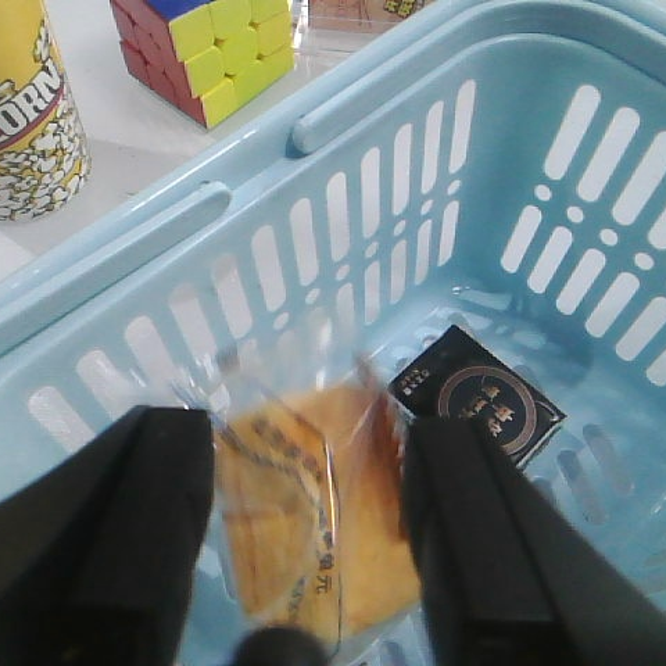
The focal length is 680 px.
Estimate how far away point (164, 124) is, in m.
0.491
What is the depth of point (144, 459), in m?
0.104
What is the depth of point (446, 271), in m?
0.400
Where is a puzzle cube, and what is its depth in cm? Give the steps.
Location: (207, 56)
Opposite edges: (126, 63), (292, 63)
Apparent size = 292 - 126 = 166 px
True size: about 11.9 cm
Depth = focal length * true size / apparent size = 680 * 11.9 / 166 = 48.7 cm
